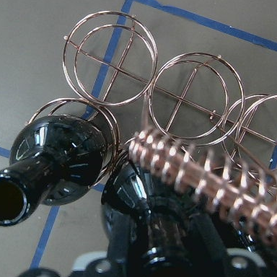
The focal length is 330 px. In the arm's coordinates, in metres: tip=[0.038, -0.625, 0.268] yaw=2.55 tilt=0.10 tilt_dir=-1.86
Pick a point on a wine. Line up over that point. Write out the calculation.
Wine: at (139, 194)
Going straight down, the gripper lands at: (162, 235)
Error right in the image ≈ -0.012 m
Error up in the image ≈ 0.010 m
Image right, in the arm's axes = (cos(yaw), sin(yaw)) = (cos(2.55), sin(2.55)) = (-0.830, 0.558)
Image up, in the arm's axes = (-sin(yaw), cos(yaw)) = (-0.558, -0.830)
Move = error right × image right + error up × image up = -0.012 × (-0.830, 0.558) + 0.010 × (-0.558, -0.830) = (0.004, -0.015) m
New position = tip + move = (0.038, -0.625) + (0.004, -0.015) = (0.042, -0.640) m
Distance to move = √(0.004² + (-0.015)²) = 0.016 m
Lined up to begin with (within 0.02 m)? 0.016 < 0.02, so yes
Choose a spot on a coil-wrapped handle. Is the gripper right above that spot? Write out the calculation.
Coil-wrapped handle: at (243, 207)
Going straight down, the gripper lands at: (162, 235)
Error right in the image ≈ 0.040 m
Error up in the image ≈ 0.012 m
Image right, in the arm's axes = (cos(yaw), sin(yaw)) = (cos(2.55), sin(2.55)) = (-0.830, 0.558)
Image up, in the arm's axes = (-sin(yaw), cos(yaw)) = (-0.558, -0.830)
Move = error right × image right + error up × image up = 0.040 × (-0.830, 0.558) + 0.012 × (-0.558, -0.830) = (-0.040, 0.012) m
New position = tip + move = (0.038, -0.625) + (-0.040, 0.012) = (-0.002, -0.613) m
Distance to move = √((-0.040)² + 0.012²) = 0.042 m
Lined up (within 0.02 m)? 0.042 ≥ 0.02, so no
